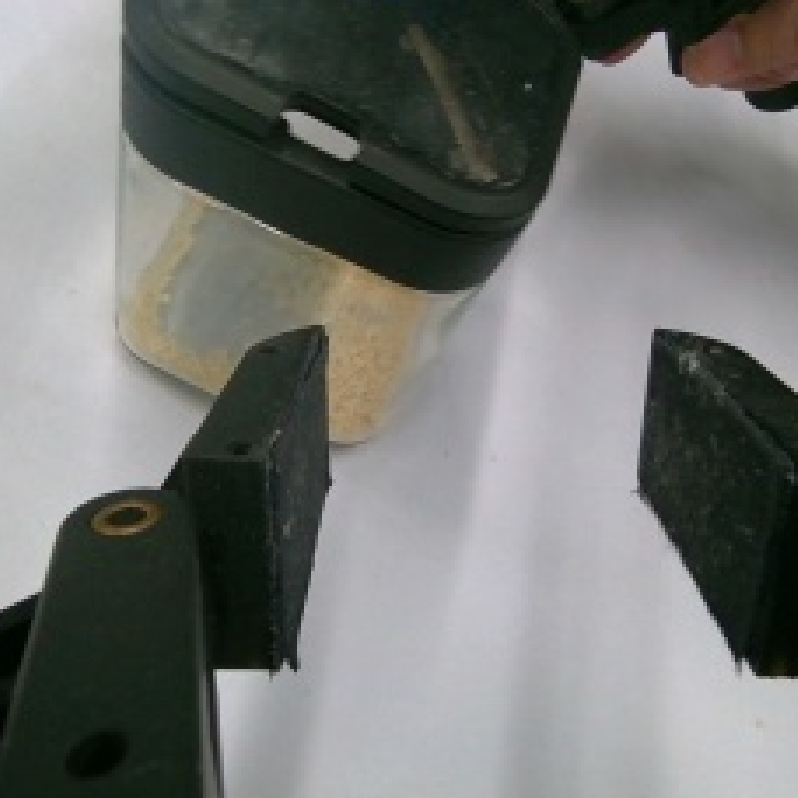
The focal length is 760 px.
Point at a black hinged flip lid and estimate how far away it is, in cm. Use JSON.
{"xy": [414, 50], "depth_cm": 13.7}
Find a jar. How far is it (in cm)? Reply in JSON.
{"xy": [348, 85], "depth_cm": 12.6}
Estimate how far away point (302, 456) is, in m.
0.090
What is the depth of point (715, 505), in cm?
8.6
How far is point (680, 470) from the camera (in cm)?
9.4
